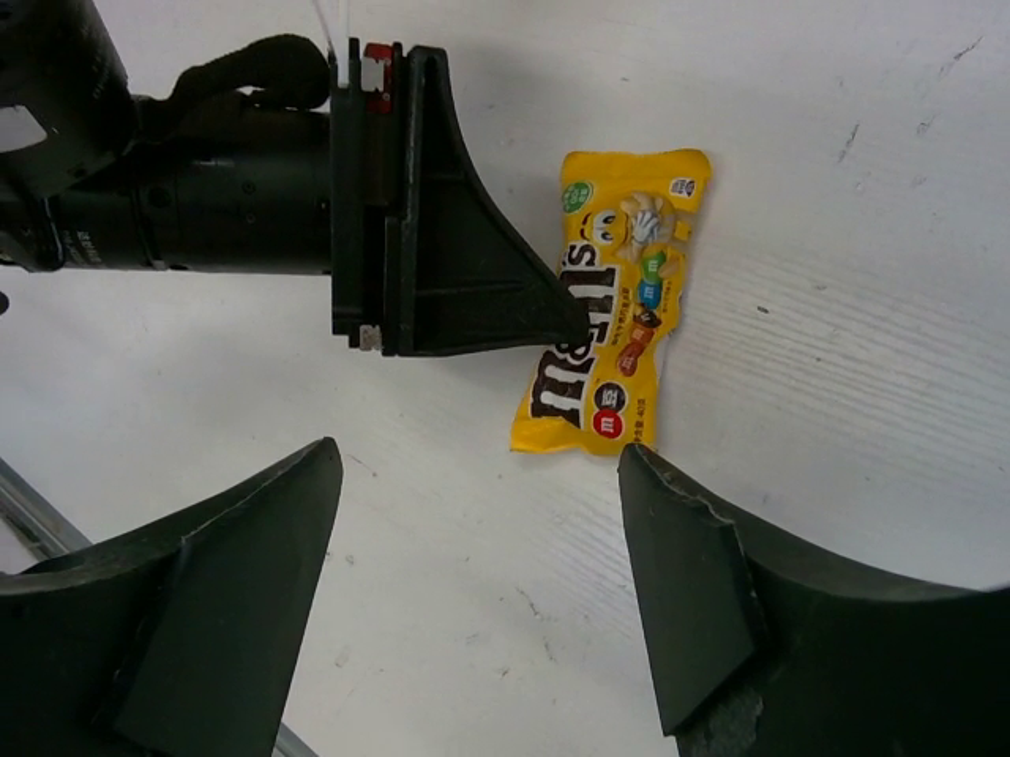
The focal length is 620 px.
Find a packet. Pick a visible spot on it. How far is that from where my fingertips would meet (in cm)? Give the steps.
Where the fingertips would meet: pixel (479, 456), depth ~ 14.9 cm
Packet: pixel (617, 317), depth ~ 25.0 cm
Ahead = object depth - fingertip depth = 25.0 - 14.9 = 10.1 cm
Right of the fingertips ~ 5.2 cm
Down from the fingertips ~ -4.5 cm
Distance = sqrt(ahead**2 + right**2 + down**2) = sqrt(10.1**2 + 5.2**2 + (-4.5)**2) = 12.2 cm
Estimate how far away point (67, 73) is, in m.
0.141
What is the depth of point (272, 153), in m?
0.192
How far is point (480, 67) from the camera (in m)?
0.302
